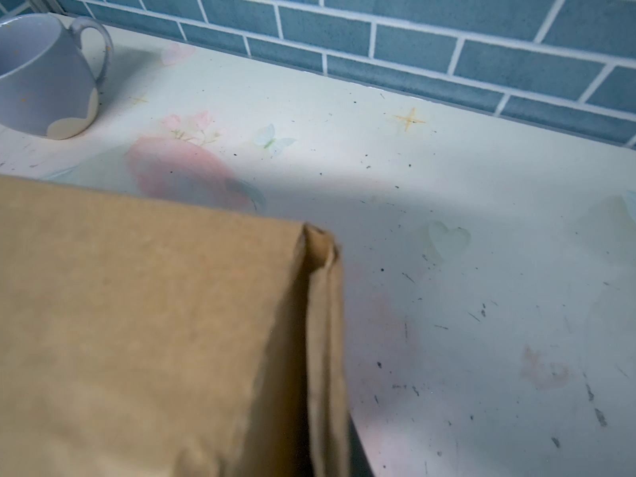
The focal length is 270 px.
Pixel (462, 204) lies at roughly 0.249 metres from the camera.
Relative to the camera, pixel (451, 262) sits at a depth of 0.223 metres.
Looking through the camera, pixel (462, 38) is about 0.285 metres away.
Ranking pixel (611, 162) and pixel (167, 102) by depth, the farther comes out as pixel (167, 102).
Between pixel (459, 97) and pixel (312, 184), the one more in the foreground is pixel (312, 184).
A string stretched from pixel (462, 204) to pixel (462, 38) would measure 0.167 metres.
